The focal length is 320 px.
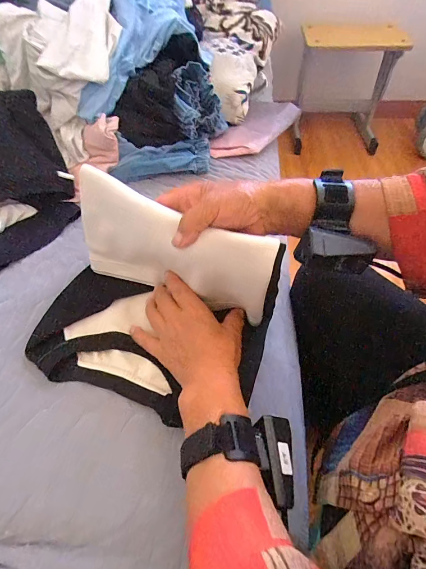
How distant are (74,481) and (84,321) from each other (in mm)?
169

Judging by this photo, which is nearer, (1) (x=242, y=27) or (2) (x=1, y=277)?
(2) (x=1, y=277)

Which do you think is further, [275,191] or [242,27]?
[242,27]

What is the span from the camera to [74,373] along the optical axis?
1.192 ft

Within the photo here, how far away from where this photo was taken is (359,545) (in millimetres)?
234

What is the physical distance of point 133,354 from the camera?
37.4cm

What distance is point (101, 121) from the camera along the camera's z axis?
21.12 inches

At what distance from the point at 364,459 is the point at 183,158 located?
514 millimetres

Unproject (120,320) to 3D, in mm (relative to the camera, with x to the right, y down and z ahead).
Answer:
(-112, 43, 397)

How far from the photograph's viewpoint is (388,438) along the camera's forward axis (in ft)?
0.836

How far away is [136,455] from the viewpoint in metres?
0.312

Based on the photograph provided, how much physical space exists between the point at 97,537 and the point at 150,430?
0.093m

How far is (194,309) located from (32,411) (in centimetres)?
19.2

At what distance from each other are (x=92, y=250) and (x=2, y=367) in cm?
16.9

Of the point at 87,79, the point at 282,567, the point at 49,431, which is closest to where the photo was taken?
the point at 282,567

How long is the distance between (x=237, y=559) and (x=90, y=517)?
17.1 cm

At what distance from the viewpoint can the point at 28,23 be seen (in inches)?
19.02

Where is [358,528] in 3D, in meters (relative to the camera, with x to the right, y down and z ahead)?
(0.106, 0.177, 0.241)

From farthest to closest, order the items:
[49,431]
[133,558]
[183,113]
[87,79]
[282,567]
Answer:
[183,113] > [87,79] > [49,431] > [133,558] > [282,567]

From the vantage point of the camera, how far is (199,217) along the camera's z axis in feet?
0.963

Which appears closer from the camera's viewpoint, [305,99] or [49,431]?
[49,431]

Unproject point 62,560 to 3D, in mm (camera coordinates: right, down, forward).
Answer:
(-131, 241, 293)

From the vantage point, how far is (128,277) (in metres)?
0.437
